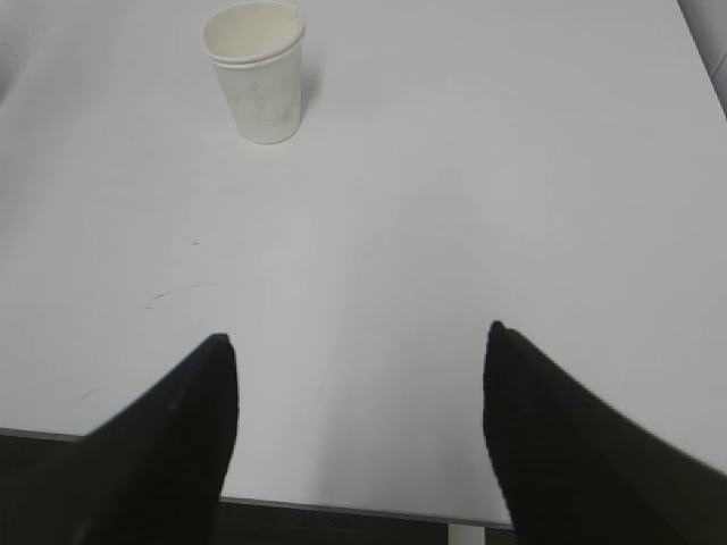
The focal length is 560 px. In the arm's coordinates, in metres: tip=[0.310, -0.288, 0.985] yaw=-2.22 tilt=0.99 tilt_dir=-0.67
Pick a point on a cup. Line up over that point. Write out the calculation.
Cup: at (253, 39)
Where the gripper would land: (341, 513)
Gap right in the image ≈ -0.069 m
Gap up in the image ≈ 0.329 m
Image right, in the arm's axes = (cos(yaw), sin(yaw)) = (cos(-2.22), sin(-2.22)) = (-0.605, -0.797)
Image up, in the arm's axes = (-sin(yaw), cos(yaw)) = (0.797, -0.605)
Move = gap right × image right + gap up × image up = -0.069 × (-0.605, -0.797) + 0.329 × (0.797, -0.605) = (0.304, -0.144) m
Target = tip + move = (0.310, -0.288) + (0.304, -0.144) = (0.614, -0.432) m
Length of the move = √(0.304² + (-0.144)²) = 0.336 m
Lined up before the move (within 0.02 m)? 0.336 ≥ 0.02, so no
